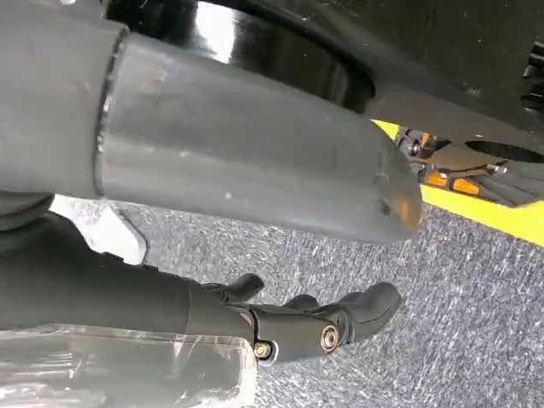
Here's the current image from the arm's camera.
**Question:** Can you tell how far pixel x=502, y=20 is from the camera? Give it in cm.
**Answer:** 13.4 cm

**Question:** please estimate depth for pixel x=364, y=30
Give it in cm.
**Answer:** 11.3 cm

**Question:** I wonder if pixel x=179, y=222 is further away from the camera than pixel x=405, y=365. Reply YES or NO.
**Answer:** YES

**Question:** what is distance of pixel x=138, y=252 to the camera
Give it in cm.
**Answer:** 115.9 cm

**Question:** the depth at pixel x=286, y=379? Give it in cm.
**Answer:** 76.9 cm

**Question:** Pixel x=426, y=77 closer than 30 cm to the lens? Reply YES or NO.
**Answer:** YES

